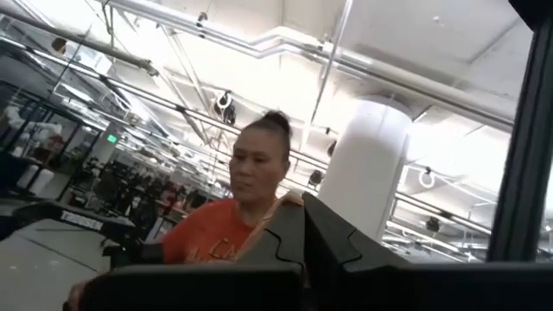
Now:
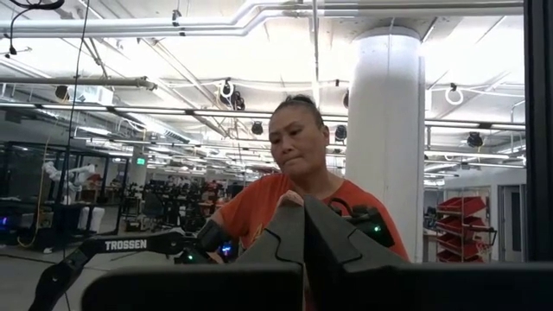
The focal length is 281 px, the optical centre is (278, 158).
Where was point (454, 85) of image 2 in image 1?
[428, 169]
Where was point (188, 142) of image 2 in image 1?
[167, 136]
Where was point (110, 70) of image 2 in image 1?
[118, 42]
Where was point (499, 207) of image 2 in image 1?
hidden
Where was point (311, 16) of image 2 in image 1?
[325, 65]
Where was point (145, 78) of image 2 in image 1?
[149, 62]
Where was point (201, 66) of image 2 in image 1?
[208, 71]
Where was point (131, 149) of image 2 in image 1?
[107, 123]
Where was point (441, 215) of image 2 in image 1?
hidden
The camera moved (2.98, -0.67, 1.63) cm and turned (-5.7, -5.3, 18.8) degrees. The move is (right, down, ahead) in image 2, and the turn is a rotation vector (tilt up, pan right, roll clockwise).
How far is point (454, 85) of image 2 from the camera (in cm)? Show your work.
Same point in image 1: (428, 169)
Lens distortion: small
Without the rotation = (428, 169) rotated by (5.7, 5.3, -18.8) degrees = (455, 85)
Parallax in x = 455 - 454 = 1 px, too small to triangulate
Estimated depth ≈ 320.6 cm
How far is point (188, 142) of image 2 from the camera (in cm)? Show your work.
Same point in image 1: (167, 136)
Lens distortion: small
Without the rotation = (167, 136) rotated by (5.7, 5.3, -18.8) degrees = (189, 141)
Parallax in x = 189 - 188 = 1 px, too small to triangulate
Estimated depth ≈ 520.0 cm
